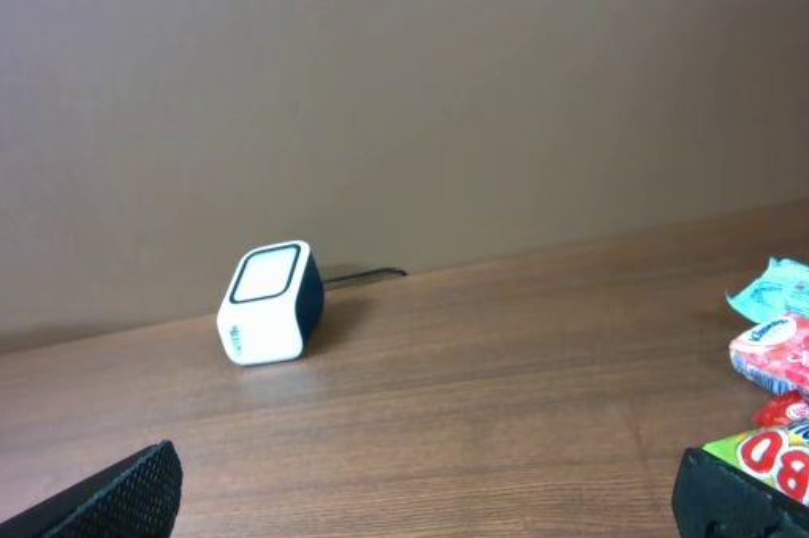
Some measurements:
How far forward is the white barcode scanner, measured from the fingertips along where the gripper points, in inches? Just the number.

15.1

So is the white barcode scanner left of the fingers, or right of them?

left

